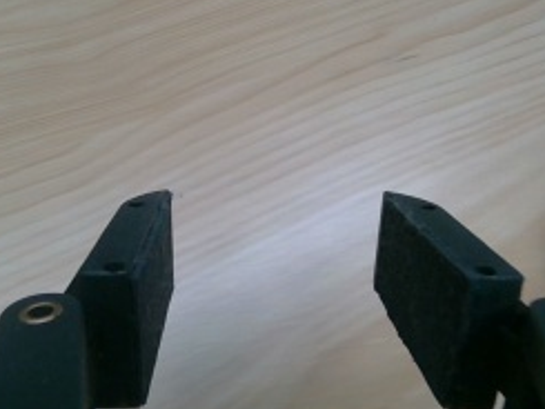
The straight-line distance between the surface at <274, 65> and the surface at <212, 354> is 14.0 centimeters.
The straight-line distance between the surface at <508, 338> and the surface at <236, 301> is 9.9 centimeters.
The straight-line distance between the surface at <330, 145> and the surface at <539, 272> is 8.9 centimeters.
Of the two, the surface at <212, 354> and the surface at <330, 145>, the farther is the surface at <330, 145>.
Of the surface at <514, 247> and the surface at <274, 65>, the lower depth value goes to the surface at <514, 247>.
From where the picture was taken, the surface at <539, 272> is about 17.9 centimeters away.
In the depth comparison of the surface at <236, 301> and the surface at <508, 338>, the closer one is the surface at <508, 338>.
